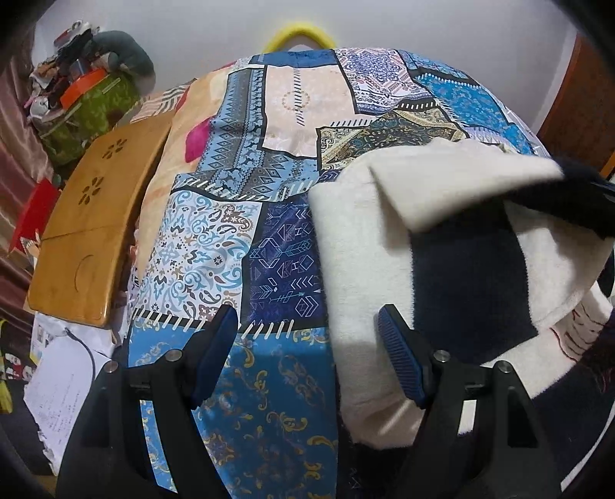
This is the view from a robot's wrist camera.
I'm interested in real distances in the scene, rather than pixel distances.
- how far is it point (240, 346) to point (321, 53)
- ~64.7 cm
- Point (271, 448) is it farther from camera than point (502, 167)? (yes/no)
- no
- Can you measure point (271, 448) to point (502, 167)?
- ~34.3 cm
- Determine the distance from point (185, 115) to point (371, 278).
- ~47.5 cm
